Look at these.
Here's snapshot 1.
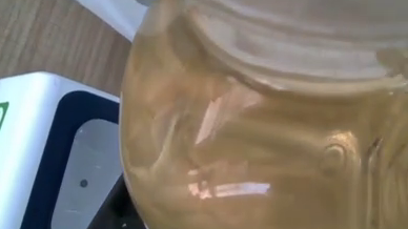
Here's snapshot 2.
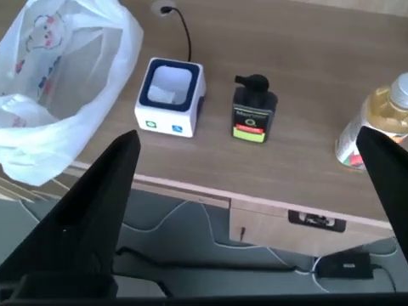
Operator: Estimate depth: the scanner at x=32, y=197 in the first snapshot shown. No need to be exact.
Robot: 16 centimetres
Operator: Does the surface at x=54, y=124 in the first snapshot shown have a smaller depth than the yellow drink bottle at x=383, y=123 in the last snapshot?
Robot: Yes
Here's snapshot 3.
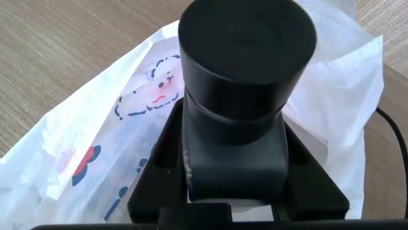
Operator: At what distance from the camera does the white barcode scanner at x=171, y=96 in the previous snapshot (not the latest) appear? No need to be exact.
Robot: 44 centimetres
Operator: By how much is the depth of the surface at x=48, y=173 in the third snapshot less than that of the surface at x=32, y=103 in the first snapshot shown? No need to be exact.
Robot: 6 centimetres
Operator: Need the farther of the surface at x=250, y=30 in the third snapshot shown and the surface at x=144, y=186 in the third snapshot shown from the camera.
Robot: The surface at x=144, y=186 in the third snapshot shown
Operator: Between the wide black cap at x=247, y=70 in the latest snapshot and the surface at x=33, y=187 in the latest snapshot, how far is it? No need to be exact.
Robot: 12 centimetres
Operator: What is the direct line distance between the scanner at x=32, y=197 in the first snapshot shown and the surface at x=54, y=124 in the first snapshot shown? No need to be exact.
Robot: 3 centimetres
